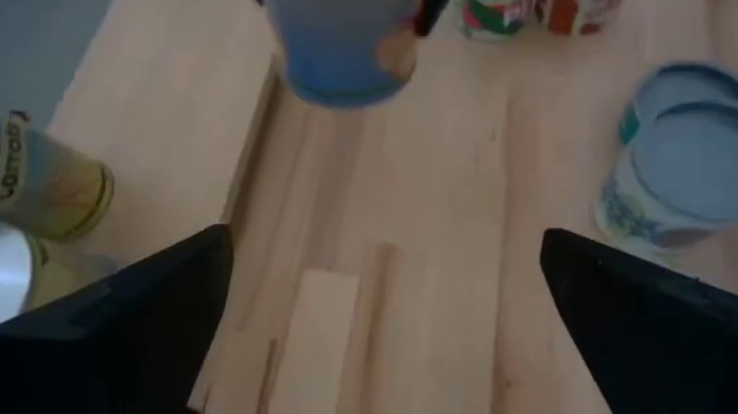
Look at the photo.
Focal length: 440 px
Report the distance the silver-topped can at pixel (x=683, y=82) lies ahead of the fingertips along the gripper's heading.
Roughly 18.7 centimetres.
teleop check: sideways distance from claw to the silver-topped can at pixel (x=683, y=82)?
Right: 20.0 centimetres.
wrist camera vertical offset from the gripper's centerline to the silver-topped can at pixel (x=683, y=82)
Up: 1.6 centimetres.
